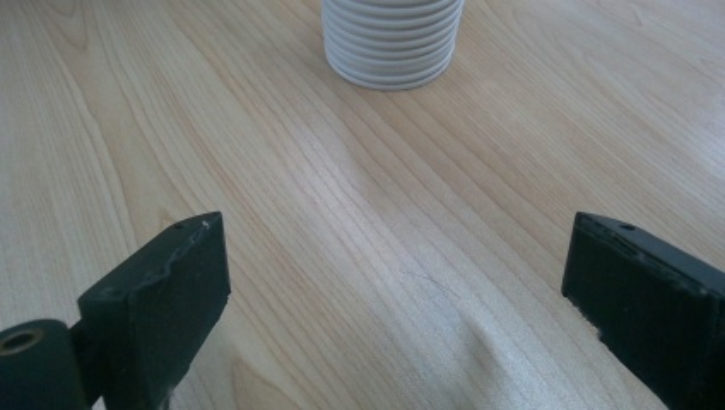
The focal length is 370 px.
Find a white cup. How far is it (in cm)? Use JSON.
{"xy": [389, 36], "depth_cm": 17.0}
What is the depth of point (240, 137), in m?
0.182
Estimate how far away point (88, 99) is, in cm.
19.8
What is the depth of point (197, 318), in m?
0.076
